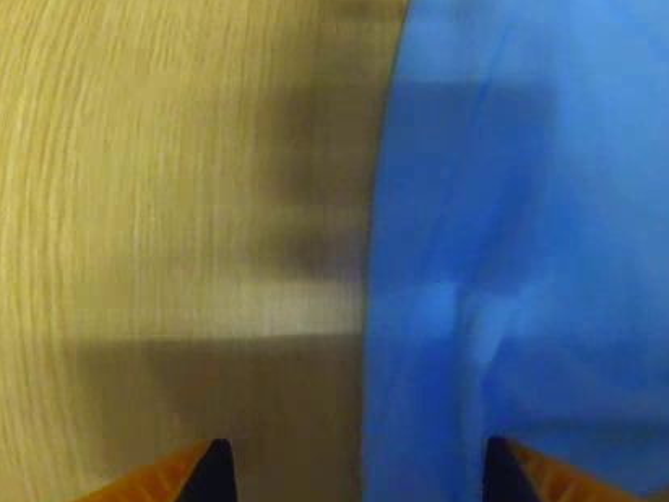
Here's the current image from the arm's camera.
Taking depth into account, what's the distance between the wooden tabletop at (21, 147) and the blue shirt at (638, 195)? about 22.0 centimetres
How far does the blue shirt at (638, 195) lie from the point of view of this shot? about 15.7 centimetres
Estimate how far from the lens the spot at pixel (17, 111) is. about 16.2 centimetres
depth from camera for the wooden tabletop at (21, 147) about 16.1 centimetres
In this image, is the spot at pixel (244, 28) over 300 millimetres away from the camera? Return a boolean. false
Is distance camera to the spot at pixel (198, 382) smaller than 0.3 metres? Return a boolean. true
